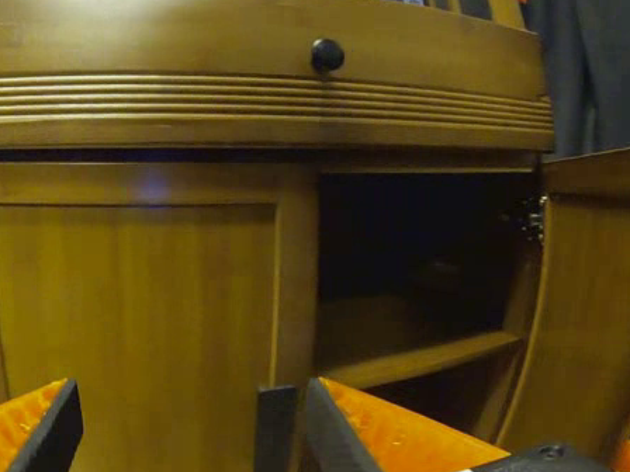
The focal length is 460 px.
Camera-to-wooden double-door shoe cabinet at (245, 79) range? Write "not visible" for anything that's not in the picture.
~28.0 cm.
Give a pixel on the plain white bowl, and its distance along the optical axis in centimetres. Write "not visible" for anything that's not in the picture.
not visible
